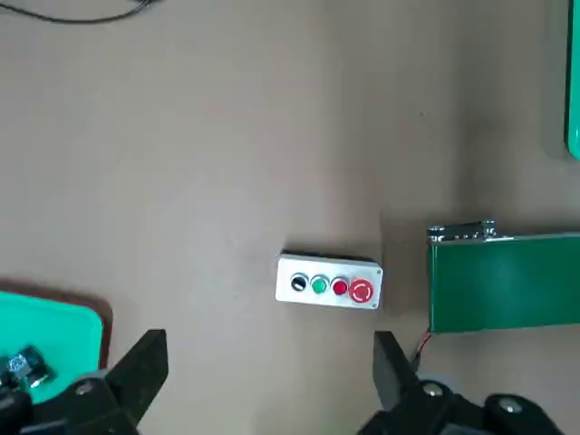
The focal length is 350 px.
By how much, and which way, is the control box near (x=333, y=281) off to the side of the gripper?
[a] right 2.7 inches [b] left 2.7 inches
a

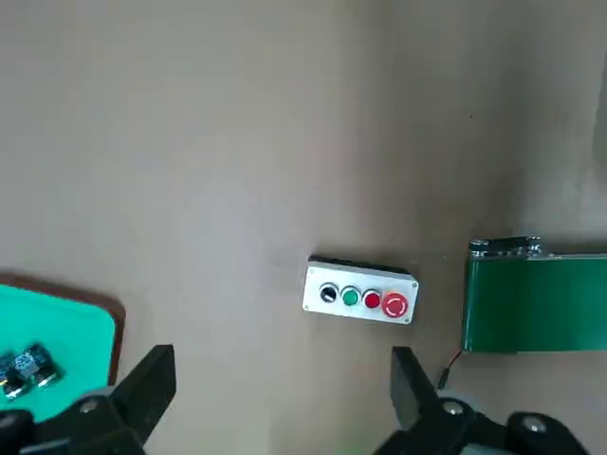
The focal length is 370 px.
By how much, and which way, is the emergency-stop button near (x=395, y=305) off to the side of the gripper?
[a] left 5.3 inches [b] right 5.3 inches
b

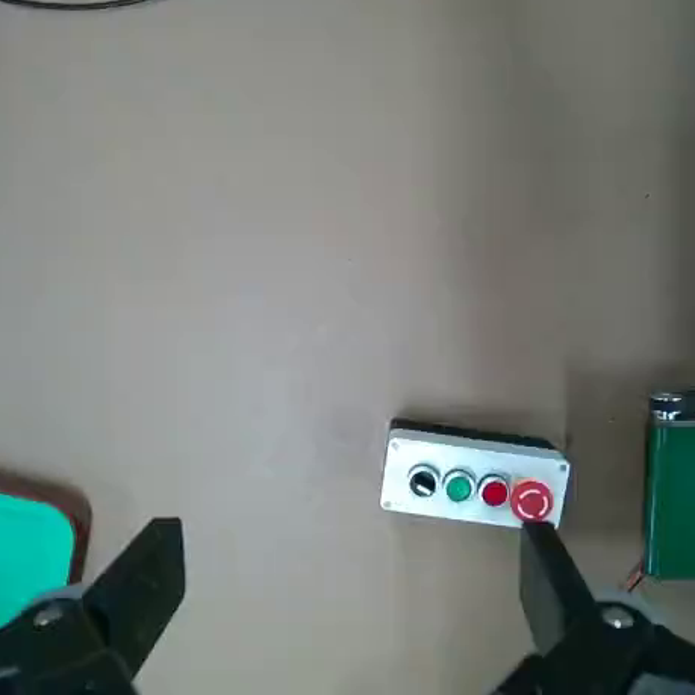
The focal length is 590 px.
By how much, and which way, is the green button near (x=456, y=489) off to the side of the gripper?
[a] left 2.6 inches [b] right 2.6 inches
b

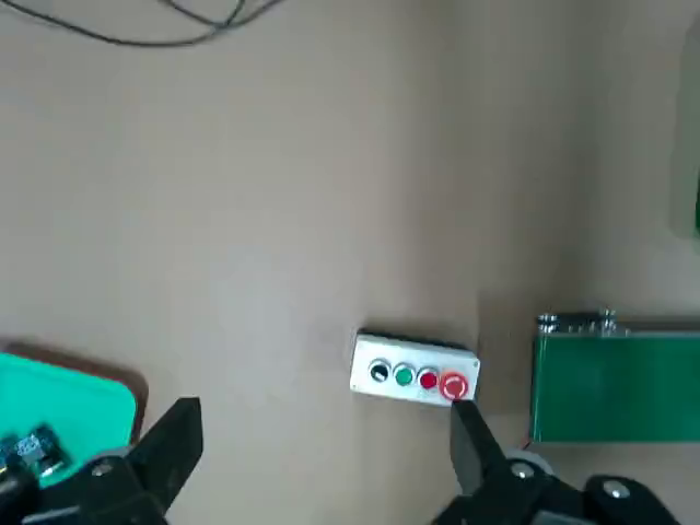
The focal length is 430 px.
By how much, and which way, is the emergency-stop button near (x=453, y=383) off to the side of the gripper?
[a] right 5.3 inches [b] left 5.3 inches
a

